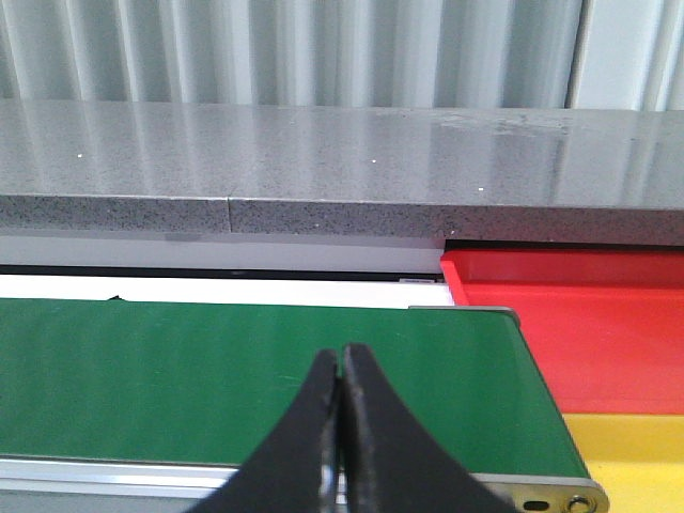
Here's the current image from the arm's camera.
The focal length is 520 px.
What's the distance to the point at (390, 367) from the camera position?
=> 31.8 centimetres
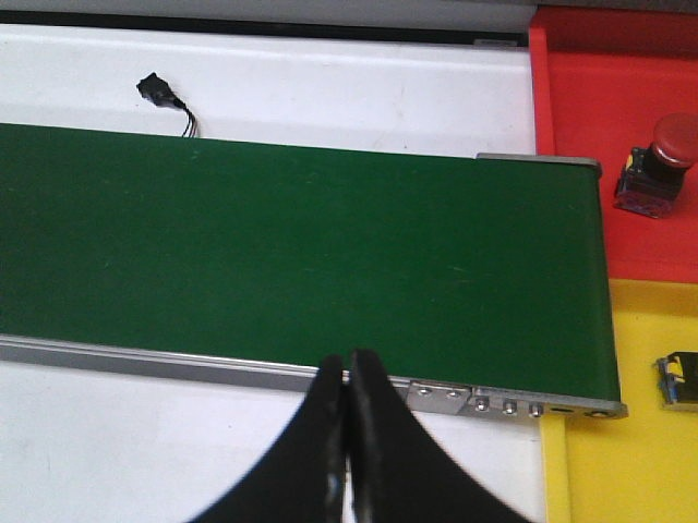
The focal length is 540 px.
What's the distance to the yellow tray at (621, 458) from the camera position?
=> 32.9 centimetres
